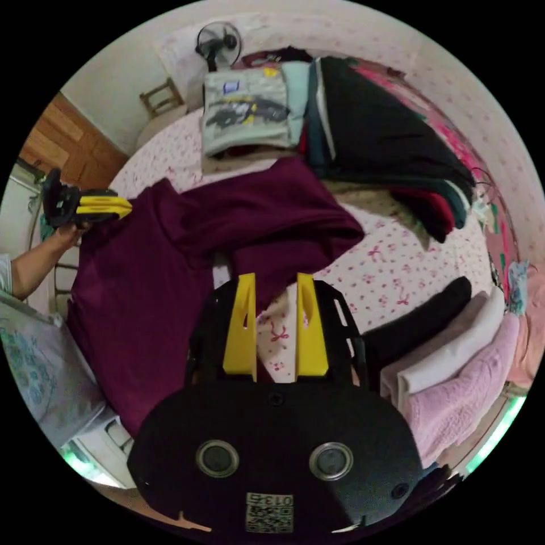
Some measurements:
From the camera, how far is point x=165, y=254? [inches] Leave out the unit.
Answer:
10.0
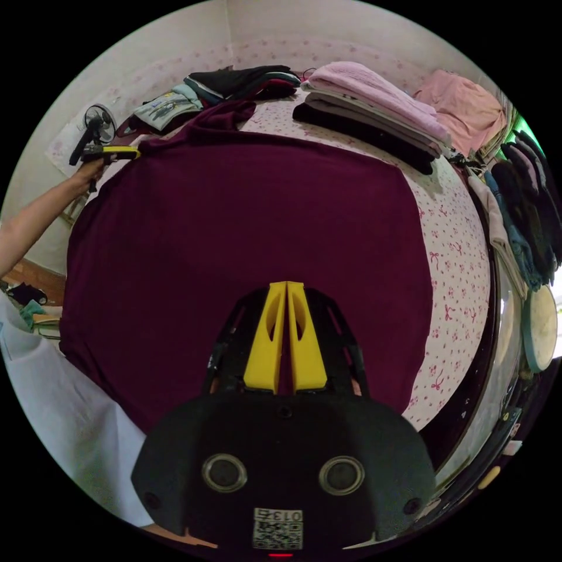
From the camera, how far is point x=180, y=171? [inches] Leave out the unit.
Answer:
9.3
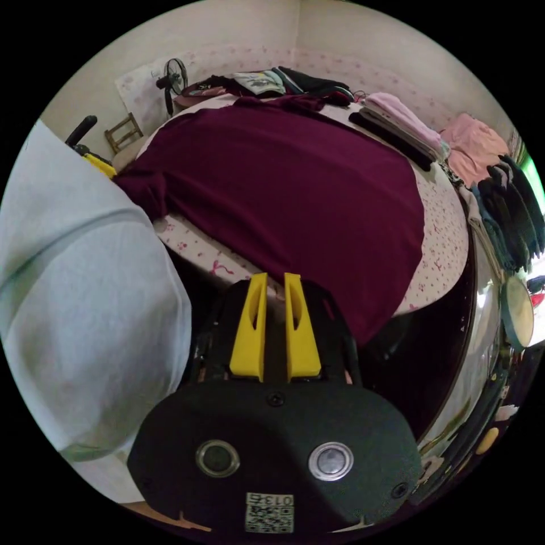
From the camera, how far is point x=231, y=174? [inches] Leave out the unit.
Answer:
9.9
